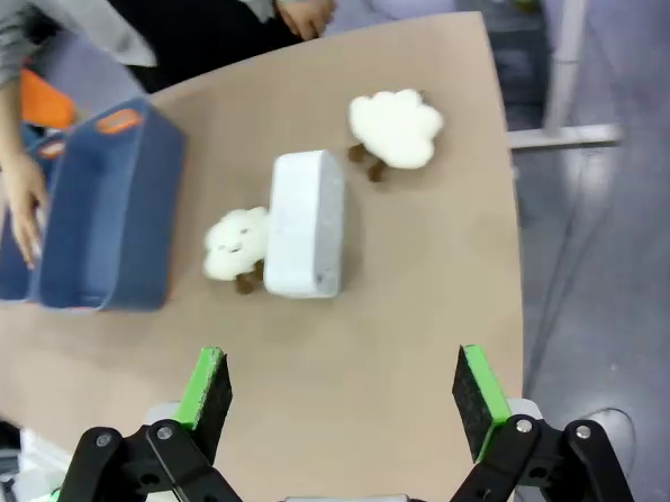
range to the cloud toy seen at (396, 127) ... 38.2 cm
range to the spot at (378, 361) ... 37.3 cm
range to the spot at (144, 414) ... 45.7 cm
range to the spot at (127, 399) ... 47.2 cm
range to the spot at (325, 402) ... 38.1 cm
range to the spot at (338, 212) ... 40.8 cm
